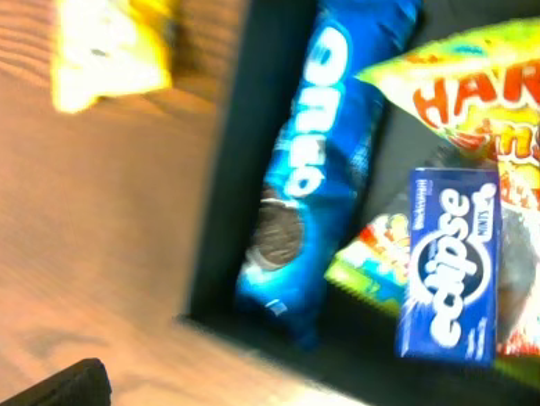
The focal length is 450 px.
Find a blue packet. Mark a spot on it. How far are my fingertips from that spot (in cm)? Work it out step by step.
Where the fingertips would meet: pixel (321, 393), depth ≈ 9.5 cm
Blue packet: pixel (316, 176), depth ≈ 21.3 cm
Ahead = object depth - fingertip depth = 21.3 - 9.5 = 11.8 cm
Right of the fingertips ≈ -0.3 cm
Down from the fingertips ≈ -5.9 cm
Straight-line distance = sqrt(ahead^2 + right^2 + down^2) = sqrt(11.8^2 + (-0.3)^2 + (-5.9)^2) = 13.2 cm
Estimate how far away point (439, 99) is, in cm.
17.6
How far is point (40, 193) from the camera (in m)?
0.378
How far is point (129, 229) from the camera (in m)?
0.334
